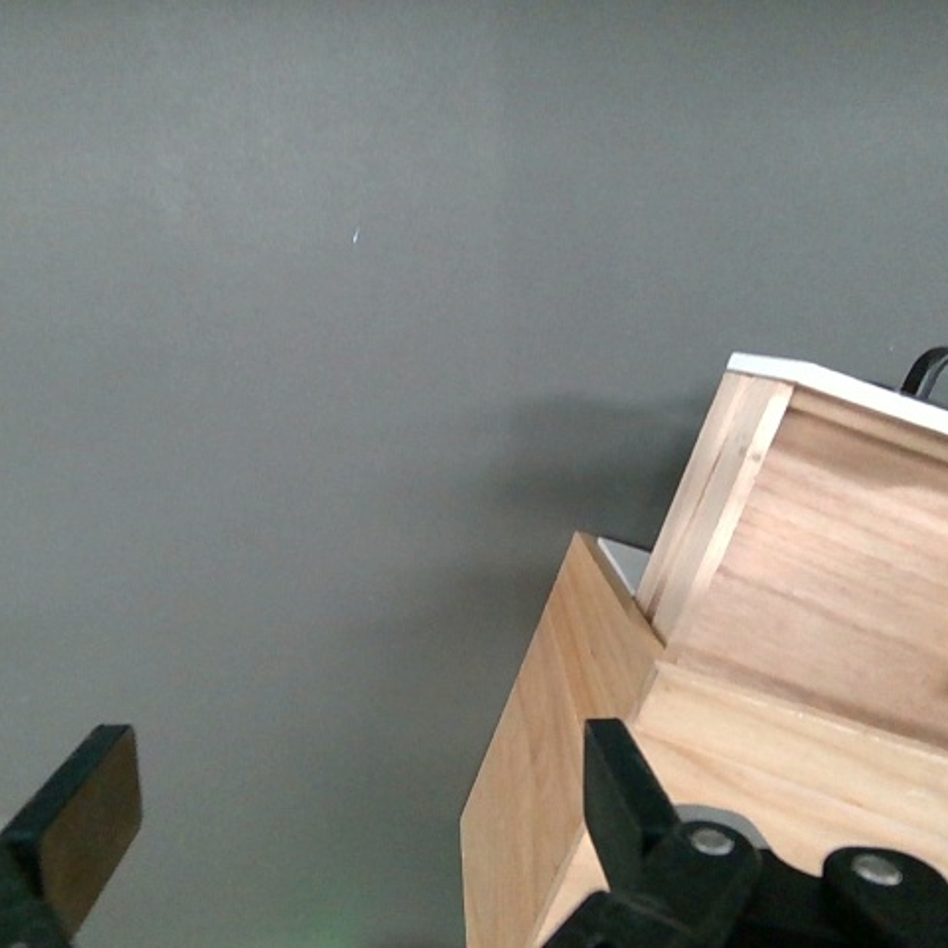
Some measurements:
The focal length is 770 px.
gripper advance to level with the drawer seen at column 862, row 593	22.7cm
the drawer seen at column 862, row 593 offset left or right	right by 24.1cm
